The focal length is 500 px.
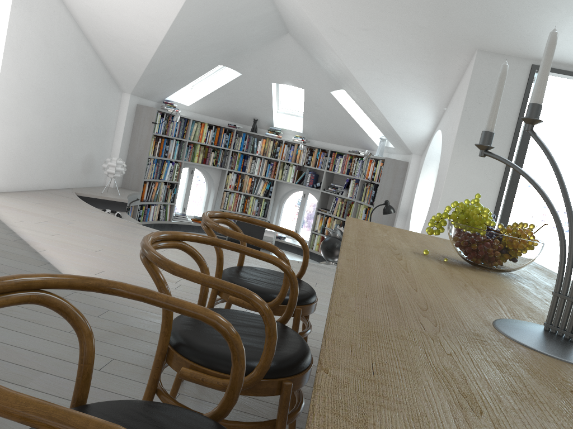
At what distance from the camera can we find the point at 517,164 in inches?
188

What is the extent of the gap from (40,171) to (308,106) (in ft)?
14.8

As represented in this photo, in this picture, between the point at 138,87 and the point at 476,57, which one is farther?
the point at 138,87

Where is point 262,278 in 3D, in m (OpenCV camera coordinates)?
(-0.11, 0.36, 2.28)

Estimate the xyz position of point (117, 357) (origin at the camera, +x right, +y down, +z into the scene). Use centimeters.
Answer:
(-77, 72, 226)

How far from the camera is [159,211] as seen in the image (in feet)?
28.4

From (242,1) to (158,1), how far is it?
97 cm

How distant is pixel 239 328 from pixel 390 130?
5.80m

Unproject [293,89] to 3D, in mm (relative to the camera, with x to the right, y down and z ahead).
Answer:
(316, -4977, 22405)

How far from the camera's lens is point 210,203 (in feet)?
31.9

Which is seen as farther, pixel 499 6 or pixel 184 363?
pixel 499 6

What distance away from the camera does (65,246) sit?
3904 mm

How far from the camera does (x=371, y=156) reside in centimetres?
815

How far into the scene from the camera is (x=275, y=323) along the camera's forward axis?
51.2 inches

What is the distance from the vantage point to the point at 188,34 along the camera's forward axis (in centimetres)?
613

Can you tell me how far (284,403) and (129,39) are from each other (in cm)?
577

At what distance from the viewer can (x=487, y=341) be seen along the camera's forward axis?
955mm

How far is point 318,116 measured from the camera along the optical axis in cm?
886

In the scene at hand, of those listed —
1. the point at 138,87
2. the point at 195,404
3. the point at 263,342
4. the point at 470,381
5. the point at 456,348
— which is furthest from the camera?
the point at 138,87

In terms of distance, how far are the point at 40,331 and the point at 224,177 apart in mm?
7101

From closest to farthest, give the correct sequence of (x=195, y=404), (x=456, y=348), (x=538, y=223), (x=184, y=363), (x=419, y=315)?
(x=456, y=348)
(x=419, y=315)
(x=184, y=363)
(x=195, y=404)
(x=538, y=223)

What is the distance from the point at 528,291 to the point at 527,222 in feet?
64.5

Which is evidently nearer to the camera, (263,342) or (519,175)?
(263,342)
